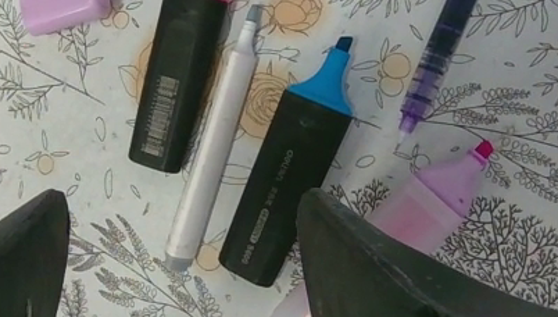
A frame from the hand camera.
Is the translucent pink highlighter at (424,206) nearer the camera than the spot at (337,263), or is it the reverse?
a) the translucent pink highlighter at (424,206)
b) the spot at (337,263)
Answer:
b
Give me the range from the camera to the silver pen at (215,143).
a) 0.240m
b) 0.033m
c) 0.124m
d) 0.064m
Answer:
a
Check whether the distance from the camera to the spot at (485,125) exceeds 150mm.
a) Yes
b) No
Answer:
a
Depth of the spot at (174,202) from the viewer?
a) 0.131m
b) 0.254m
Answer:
b
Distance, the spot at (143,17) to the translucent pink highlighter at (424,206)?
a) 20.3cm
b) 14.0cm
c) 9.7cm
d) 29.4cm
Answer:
b
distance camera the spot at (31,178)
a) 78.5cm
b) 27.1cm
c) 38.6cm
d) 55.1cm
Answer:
b
